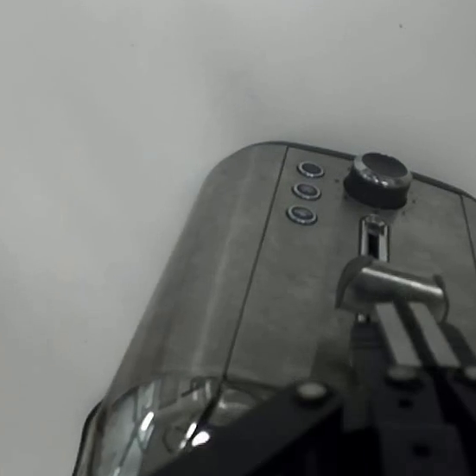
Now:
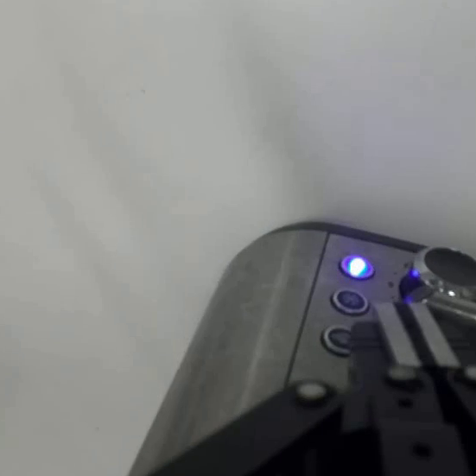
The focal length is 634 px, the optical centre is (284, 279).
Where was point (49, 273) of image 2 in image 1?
[45, 204]
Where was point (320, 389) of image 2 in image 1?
on the gripper
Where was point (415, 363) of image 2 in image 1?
on the gripper
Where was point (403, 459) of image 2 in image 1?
on the gripper
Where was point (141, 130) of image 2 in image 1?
[126, 80]
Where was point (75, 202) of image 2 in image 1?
[69, 142]
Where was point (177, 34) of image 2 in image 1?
[158, 1]
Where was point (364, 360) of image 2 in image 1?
on the gripper
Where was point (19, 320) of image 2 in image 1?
[17, 247]
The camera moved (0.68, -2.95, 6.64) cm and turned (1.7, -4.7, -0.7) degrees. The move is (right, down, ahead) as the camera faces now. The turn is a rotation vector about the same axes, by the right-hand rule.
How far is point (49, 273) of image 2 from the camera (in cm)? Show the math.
Match in image 1: (45, 204)
Lens distortion: small
Without the rotation = (45, 204) rotated by (-1.7, 4.7, 0.7) degrees = (104, 222)
Disparity in x = 104 - 49 = 55 px
Pixels from centre = 104 - 284 = -180 px
Depth = (focal length * move right - pixels from centre * move ahead) / disparity = (634 * 0.68 - (-180) * 6.64) / 55 = (431.12 - (-1195.2)) / 55 = 1626.32 / 55 = 29.6 cm
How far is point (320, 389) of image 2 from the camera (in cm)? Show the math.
Match in image 1: it moves with the camera, so can't triangulate
Estimated depth: about 12.1 cm
